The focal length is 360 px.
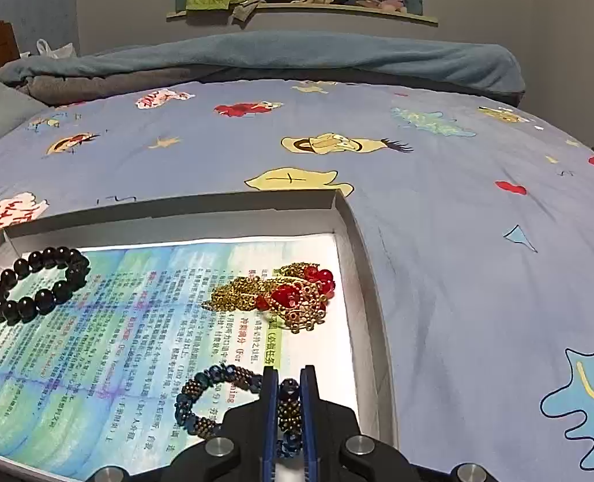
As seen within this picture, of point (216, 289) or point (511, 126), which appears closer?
point (216, 289)

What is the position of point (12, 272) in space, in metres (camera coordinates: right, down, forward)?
(-0.229, 0.016, 0.219)

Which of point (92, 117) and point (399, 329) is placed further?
point (92, 117)

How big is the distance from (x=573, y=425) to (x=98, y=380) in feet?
0.782

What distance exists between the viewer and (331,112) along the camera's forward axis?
598 mm

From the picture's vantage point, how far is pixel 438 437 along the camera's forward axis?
0.397 feet

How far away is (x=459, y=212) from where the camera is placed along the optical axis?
284 mm

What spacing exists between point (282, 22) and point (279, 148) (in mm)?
1878

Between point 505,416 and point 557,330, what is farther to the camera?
point 557,330

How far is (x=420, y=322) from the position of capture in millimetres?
176

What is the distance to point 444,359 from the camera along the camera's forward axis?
0.155m

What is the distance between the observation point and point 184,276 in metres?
0.217

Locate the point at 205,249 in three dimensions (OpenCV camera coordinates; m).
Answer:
(-0.063, 0.005, 0.241)

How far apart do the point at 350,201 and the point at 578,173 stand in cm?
42.0

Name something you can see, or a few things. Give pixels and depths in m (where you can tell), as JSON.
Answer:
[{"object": "shallow grey tray", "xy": [363, 254], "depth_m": 0.172}, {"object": "black bead bracelet", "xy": [38, 283]}, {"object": "rolled blanket", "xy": [290, 55], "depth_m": 0.956}, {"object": "blue beaded bracelet", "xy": [213, 396]}]

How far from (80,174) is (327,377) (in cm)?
42.7

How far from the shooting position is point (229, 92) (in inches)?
31.90

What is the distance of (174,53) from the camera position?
94.4 cm
